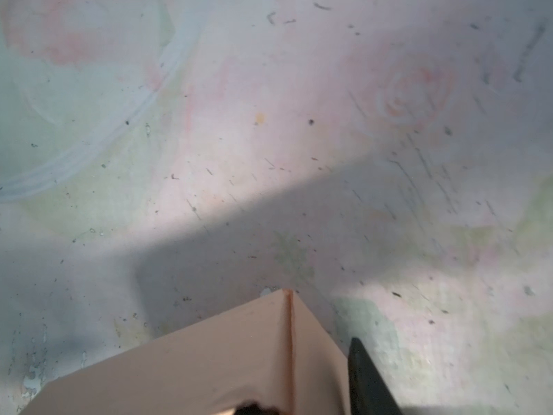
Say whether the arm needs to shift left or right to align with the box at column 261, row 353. Left
